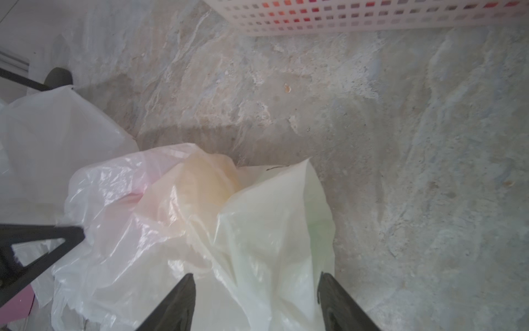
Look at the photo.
Would the white basket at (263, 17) remain out ahead of the end effector after it moves 7.1 centimetres forward? Answer: yes
Gripper-to-white basket alignment offset, please. (in cm) No need to be exact. Answer: 0 centimetres right; 13 centimetres up
